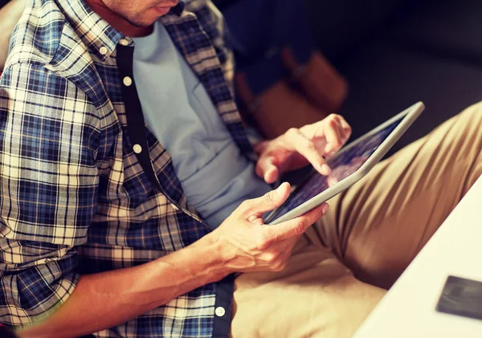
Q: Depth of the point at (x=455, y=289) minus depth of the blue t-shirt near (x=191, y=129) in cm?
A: Estimated -31.8 centimeters.
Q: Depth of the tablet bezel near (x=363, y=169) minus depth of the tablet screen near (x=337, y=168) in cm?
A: Estimated -15.2 centimeters.
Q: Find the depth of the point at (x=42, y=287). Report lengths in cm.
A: Close to 98.0 centimeters.
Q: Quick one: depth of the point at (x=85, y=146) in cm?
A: About 97.1 centimeters.
